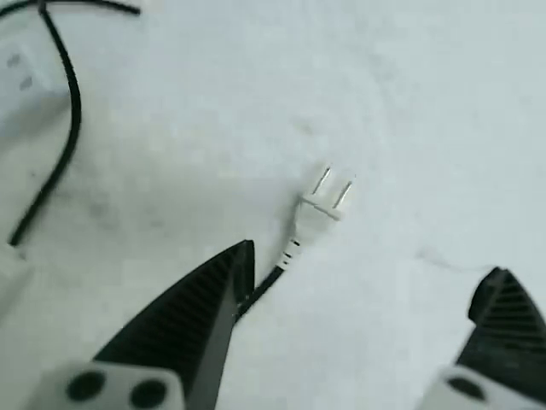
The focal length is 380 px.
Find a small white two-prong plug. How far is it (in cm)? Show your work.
Pixel: (317, 213)
Endpoints: (297, 208), (324, 231)
Span in the image = sqrt((324 - 297)^2 + (231 - 208)^2) = 35 px
Physical span ≈ 1.8 cm
Distance from the camera = focal length * physical span / span in the image = 380 * 1.8 / 35 = 19.5 cm
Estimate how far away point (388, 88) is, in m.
0.191
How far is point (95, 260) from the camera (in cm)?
20.2
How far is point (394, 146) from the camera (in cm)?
19.2
